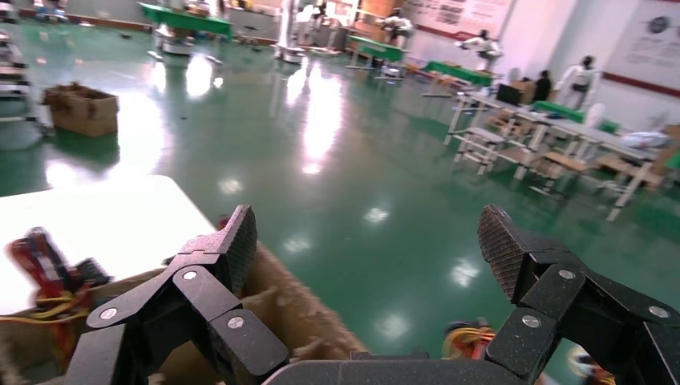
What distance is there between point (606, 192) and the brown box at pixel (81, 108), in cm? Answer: 582.9
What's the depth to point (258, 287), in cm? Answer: 52.5
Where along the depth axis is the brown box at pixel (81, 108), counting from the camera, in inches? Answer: 101.4
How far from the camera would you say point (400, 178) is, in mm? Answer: 3471
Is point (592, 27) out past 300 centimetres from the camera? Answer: Yes
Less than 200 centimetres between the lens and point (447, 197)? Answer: No
